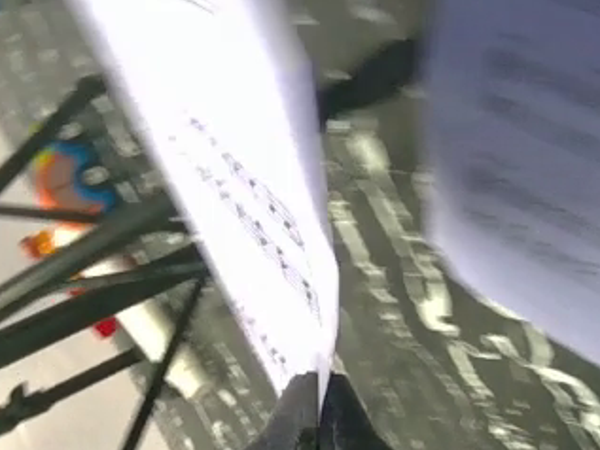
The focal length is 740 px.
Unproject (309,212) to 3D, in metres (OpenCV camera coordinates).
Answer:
(0.002, -0.002, 0.139)

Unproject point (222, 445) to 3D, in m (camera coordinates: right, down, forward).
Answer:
(-0.075, 0.214, 0.708)

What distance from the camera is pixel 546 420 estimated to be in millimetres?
287

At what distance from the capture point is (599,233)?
23.0 cm

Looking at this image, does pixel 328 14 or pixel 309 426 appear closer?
pixel 309 426

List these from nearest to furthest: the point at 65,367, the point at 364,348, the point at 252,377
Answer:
1. the point at 364,348
2. the point at 252,377
3. the point at 65,367

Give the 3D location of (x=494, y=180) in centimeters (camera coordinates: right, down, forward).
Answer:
(6.8, -1.5, 26.1)

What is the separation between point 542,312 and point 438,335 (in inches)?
2.85

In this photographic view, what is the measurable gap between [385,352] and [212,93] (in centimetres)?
23.0

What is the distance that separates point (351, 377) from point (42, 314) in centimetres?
17.0

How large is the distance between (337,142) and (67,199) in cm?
36.4

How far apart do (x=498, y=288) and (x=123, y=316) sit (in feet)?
1.486

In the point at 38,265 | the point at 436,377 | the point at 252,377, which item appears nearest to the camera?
the point at 38,265

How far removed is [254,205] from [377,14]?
141 mm

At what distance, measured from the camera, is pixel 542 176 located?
0.792ft

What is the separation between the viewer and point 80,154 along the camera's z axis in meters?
0.645

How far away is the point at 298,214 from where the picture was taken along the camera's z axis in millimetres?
144

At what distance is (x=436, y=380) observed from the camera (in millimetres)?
343

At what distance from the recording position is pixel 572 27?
21.2 centimetres

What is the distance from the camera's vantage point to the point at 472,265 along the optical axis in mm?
287

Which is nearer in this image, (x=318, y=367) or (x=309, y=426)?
(x=309, y=426)

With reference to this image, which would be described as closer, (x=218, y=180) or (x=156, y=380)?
(x=218, y=180)

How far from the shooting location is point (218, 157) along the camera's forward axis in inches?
7.15
